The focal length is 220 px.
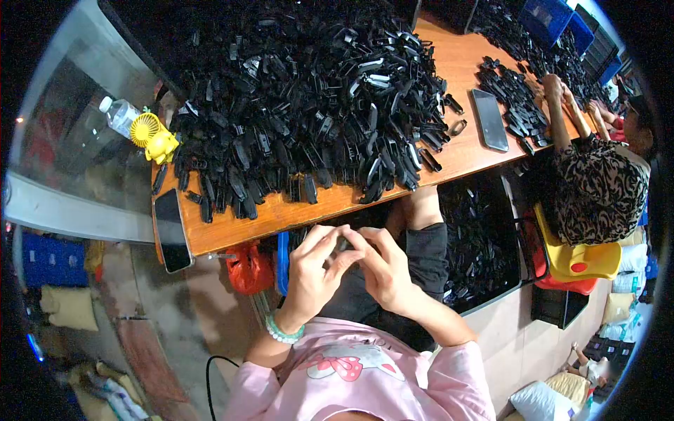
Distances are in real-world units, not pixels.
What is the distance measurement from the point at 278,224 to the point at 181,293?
3.214ft

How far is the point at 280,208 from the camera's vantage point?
36.0 centimetres

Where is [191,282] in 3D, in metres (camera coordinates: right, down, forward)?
(-0.739, 0.382, 0.893)

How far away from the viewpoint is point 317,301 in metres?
0.24

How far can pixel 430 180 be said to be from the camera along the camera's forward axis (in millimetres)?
355

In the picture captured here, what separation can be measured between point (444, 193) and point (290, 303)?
710 mm

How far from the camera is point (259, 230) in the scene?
356 millimetres

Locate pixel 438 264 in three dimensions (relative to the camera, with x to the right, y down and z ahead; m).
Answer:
(0.225, 0.119, 0.416)

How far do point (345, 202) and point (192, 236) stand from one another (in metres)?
0.30

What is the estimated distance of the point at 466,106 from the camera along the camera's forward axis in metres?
0.39

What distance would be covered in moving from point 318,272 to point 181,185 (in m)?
0.35

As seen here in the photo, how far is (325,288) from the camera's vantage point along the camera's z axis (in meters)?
0.24

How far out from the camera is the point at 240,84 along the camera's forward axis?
0.33m

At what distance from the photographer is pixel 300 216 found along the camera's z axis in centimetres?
35.7

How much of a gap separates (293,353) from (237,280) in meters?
0.53

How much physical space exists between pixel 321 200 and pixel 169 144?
0.34m

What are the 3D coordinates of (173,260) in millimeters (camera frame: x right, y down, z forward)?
(-386, 123, 402)

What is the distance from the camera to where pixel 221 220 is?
0.36 m
